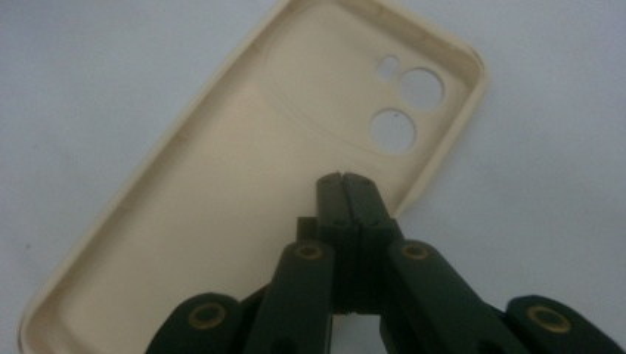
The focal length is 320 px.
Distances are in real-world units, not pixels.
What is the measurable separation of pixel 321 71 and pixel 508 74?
0.075m

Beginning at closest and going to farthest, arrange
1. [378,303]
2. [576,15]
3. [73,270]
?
[378,303]
[73,270]
[576,15]

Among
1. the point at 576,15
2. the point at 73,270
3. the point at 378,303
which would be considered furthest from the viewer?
the point at 576,15

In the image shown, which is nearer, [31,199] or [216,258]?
[216,258]

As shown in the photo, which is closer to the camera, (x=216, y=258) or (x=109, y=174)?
(x=216, y=258)

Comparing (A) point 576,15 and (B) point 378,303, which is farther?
(A) point 576,15

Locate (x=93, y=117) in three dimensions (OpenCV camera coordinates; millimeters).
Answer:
(-85, -23, 124)

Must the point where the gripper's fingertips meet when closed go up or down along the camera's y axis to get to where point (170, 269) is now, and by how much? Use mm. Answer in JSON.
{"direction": "down", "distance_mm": 20}

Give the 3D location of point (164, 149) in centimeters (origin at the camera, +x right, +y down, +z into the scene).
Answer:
(-5.6, -1.0, 12.1)

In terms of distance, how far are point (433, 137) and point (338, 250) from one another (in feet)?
0.228

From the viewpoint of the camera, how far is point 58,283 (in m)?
0.111

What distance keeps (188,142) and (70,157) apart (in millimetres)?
45

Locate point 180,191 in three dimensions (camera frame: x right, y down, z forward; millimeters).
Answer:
(-48, 5, 118)

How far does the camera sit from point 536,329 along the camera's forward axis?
5.2cm

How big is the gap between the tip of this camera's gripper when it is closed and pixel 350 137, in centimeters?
2.4

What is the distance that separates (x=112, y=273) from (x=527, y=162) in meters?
0.157

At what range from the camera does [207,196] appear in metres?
0.118

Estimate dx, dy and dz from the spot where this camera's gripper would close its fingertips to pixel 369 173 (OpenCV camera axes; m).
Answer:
(0.012, -0.008, 0.004)

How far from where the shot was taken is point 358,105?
125 mm

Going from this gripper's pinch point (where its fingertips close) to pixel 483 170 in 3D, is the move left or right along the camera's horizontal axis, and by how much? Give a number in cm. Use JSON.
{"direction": "right", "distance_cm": 5.5}

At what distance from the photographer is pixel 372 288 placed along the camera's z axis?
0.247 feet

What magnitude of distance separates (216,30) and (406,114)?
3.33 inches

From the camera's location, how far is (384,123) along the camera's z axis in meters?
0.124

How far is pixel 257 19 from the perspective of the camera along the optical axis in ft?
0.436

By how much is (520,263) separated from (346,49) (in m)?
0.103

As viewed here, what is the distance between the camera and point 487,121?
12.4cm

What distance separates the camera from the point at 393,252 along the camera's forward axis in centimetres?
7.0
